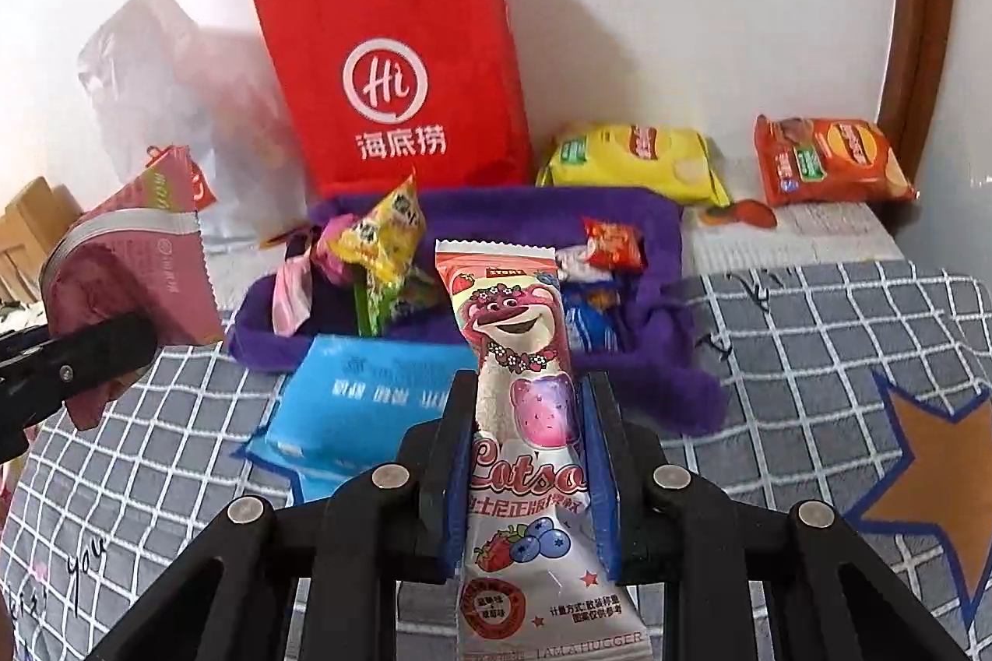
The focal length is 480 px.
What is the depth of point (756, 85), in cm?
47.8
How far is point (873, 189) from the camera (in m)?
0.421
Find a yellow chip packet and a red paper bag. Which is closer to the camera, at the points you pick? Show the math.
Yellow chip packet: pixel (666, 160), depth ≈ 45.5 cm
Red paper bag: pixel (394, 55), depth ≈ 38.2 cm
Compare the depths: 38.2 < 45.5
Closer: red paper bag
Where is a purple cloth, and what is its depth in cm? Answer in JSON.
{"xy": [653, 378], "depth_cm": 27.2}
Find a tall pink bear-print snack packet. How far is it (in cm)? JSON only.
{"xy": [541, 613], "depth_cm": 7.0}
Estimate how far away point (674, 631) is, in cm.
4.7
